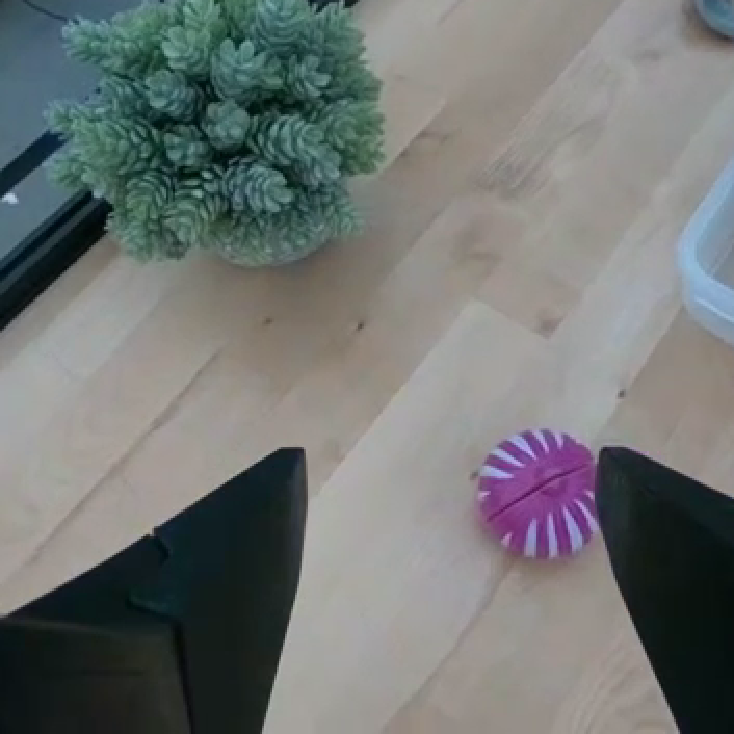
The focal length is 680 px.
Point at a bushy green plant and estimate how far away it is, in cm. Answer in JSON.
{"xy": [221, 132], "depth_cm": 26.6}
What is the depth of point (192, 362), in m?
0.357
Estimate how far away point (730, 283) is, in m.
0.352
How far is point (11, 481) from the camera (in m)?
0.335
